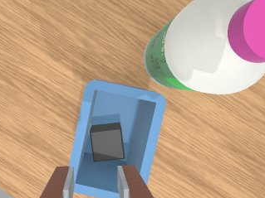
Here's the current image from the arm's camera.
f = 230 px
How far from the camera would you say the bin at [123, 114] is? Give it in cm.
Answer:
About 26.4 cm
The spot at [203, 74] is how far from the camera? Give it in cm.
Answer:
About 14.7 cm
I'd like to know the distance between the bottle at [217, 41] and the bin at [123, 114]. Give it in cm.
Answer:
About 15.2 cm
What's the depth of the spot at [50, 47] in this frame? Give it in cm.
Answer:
About 25.1 cm
